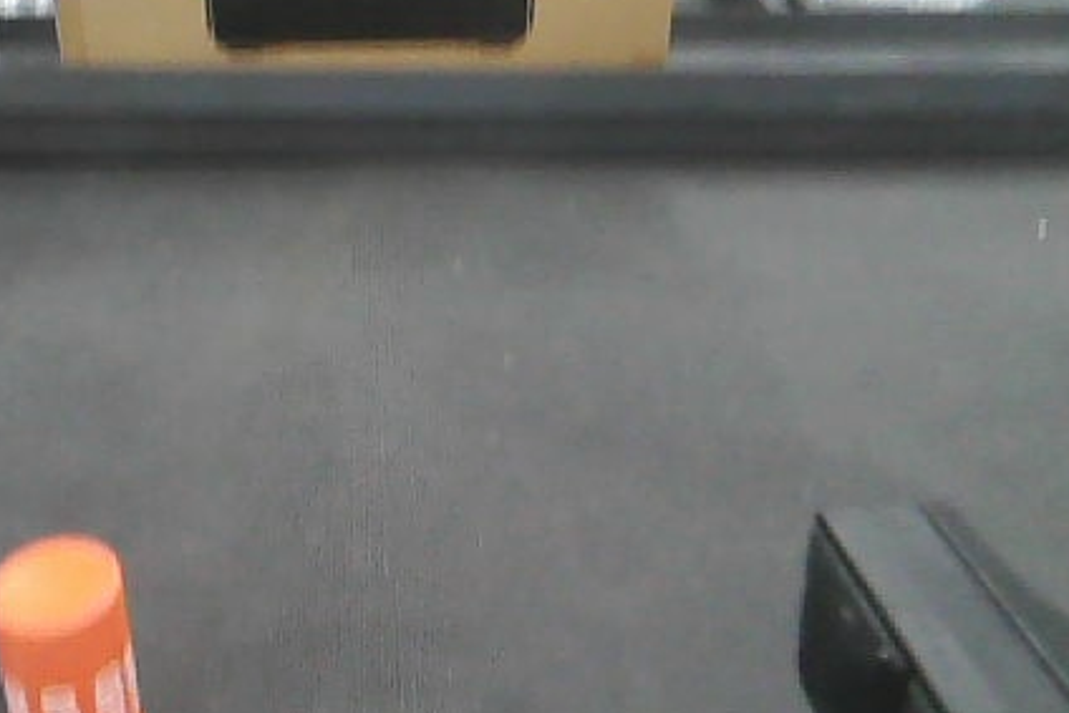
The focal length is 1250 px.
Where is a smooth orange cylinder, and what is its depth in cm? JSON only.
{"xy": [56, 598], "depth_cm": 42.7}
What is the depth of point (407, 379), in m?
0.69
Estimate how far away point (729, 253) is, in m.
0.82
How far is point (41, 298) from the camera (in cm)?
77.1
